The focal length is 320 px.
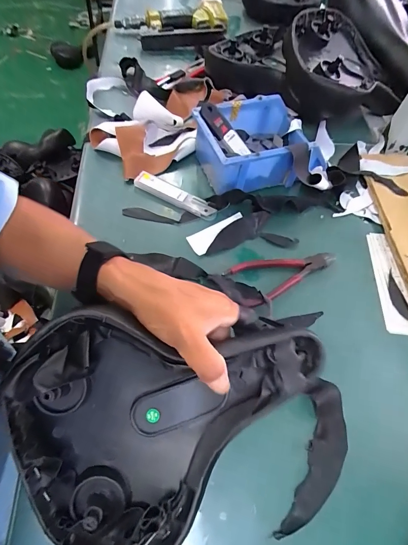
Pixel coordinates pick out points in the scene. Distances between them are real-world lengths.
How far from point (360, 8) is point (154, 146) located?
1.430 ft

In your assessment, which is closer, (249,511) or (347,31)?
(249,511)

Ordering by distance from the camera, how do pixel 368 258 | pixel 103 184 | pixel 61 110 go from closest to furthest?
pixel 368 258 < pixel 103 184 < pixel 61 110

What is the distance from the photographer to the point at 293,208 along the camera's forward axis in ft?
1.515

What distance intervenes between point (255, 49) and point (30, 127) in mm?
1328

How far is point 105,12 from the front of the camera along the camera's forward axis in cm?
191.8

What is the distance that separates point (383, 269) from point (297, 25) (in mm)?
410

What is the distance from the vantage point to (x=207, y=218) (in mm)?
451

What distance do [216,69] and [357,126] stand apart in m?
0.280

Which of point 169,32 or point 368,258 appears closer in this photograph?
point 368,258

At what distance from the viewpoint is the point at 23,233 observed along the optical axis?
0.926 feet

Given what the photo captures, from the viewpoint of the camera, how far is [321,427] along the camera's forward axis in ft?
1.070

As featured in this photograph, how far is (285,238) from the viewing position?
1.455 ft

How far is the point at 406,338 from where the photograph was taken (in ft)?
1.281

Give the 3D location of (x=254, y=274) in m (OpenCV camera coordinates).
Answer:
(0.065, 0.003, 0.411)

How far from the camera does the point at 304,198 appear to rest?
0.486 metres

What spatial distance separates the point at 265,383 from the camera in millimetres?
262

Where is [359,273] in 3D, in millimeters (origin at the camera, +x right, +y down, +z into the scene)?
(205, 2, 425)

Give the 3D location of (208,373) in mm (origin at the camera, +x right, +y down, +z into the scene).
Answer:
(3, 73, 232)

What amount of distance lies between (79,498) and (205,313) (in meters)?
0.167

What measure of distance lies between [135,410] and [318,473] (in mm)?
194

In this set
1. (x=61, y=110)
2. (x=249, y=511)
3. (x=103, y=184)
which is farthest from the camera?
(x=61, y=110)

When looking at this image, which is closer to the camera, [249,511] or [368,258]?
[249,511]
